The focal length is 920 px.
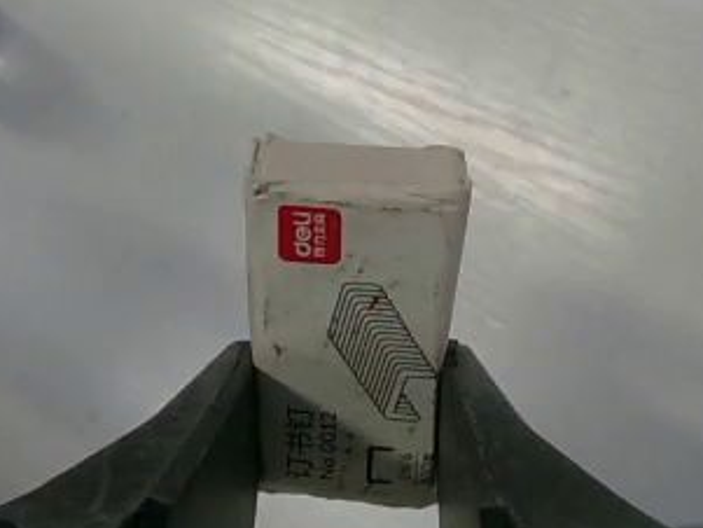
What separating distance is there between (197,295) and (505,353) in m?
0.102

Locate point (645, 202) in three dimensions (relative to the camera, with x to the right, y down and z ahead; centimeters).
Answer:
(8.2, -1.7, 25.3)

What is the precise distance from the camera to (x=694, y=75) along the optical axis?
0.249 meters

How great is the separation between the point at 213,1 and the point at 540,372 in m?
0.160

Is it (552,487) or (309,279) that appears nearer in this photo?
(552,487)

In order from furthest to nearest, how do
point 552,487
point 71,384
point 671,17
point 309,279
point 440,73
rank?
point 71,384 → point 440,73 → point 671,17 → point 309,279 → point 552,487

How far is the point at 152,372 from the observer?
0.306 metres

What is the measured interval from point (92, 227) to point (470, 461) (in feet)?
0.796

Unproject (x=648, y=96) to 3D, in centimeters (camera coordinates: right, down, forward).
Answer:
(8.3, -4.7, 25.3)

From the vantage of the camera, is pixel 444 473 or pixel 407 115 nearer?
pixel 444 473

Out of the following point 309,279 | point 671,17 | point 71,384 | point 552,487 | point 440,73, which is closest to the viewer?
point 552,487

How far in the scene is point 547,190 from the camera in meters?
0.263

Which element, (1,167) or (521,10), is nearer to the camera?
(521,10)

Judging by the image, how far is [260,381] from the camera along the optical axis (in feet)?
0.424

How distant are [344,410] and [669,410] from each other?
0.151 m

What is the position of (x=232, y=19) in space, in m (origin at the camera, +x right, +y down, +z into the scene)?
(-0.039, -0.080, 0.300)

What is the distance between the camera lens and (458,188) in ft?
0.389

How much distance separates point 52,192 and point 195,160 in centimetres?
5.7

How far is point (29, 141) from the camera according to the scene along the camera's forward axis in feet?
1.070

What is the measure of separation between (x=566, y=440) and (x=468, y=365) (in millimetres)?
142

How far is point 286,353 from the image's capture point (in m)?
0.128

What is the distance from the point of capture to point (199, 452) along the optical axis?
0.317ft

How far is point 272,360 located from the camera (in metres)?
0.129
